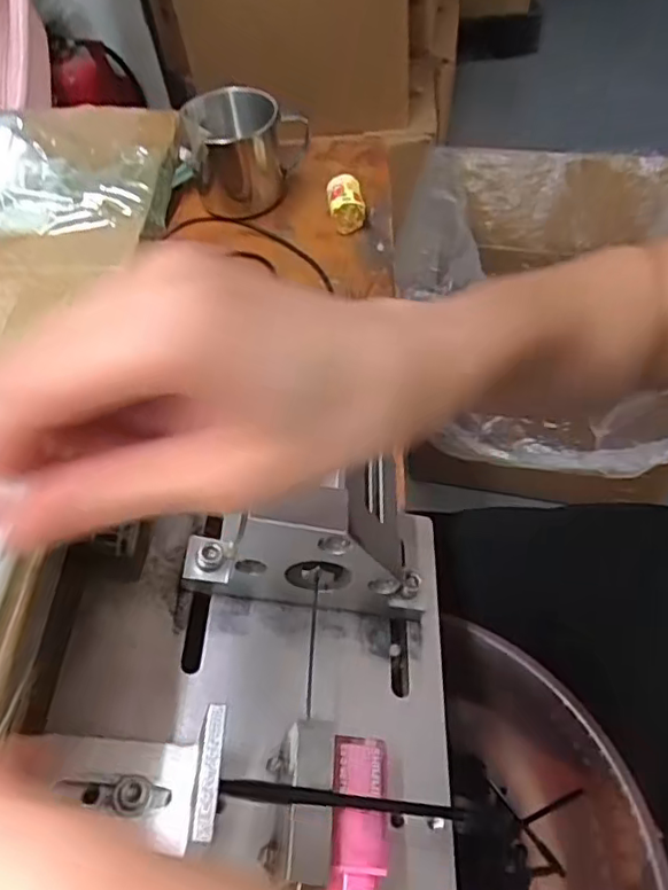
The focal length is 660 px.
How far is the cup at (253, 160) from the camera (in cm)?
50.9
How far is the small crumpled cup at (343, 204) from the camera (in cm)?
49.2
